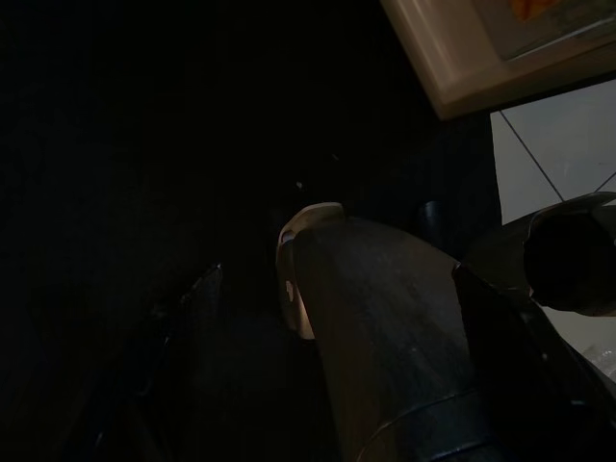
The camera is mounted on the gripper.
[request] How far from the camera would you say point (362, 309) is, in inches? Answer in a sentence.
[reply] Measured from the camera, point (362, 309) is 5.4 in away.
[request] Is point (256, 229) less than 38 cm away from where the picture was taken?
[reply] No
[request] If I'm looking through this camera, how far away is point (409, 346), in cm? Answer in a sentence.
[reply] The camera is separated from point (409, 346) by 11.7 cm.
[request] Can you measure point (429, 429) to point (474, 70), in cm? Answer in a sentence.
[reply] The real-world distance between point (429, 429) and point (474, 70) is approximately 47.4 cm.
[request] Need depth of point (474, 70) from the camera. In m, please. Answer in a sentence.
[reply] The camera sees point (474, 70) at a depth of 0.468 m.
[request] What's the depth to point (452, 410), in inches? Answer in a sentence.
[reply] Point (452, 410) appears at a camera distance of 3.8 in.
